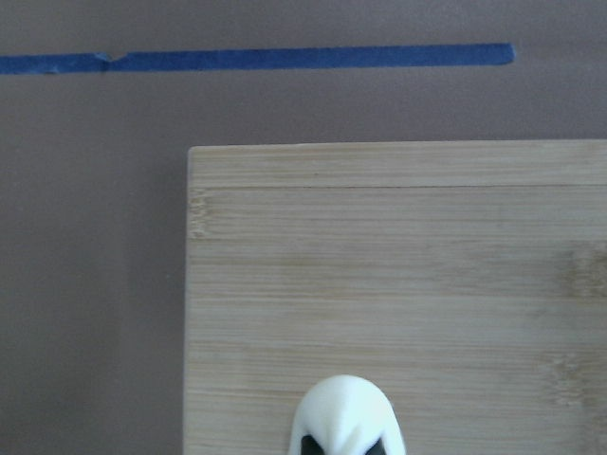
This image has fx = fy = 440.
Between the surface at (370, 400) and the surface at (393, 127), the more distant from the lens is the surface at (393, 127).
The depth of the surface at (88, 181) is 219 mm.
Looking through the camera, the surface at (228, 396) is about 191 mm away.
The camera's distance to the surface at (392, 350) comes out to 185 mm.
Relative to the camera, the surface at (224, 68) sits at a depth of 216 mm.
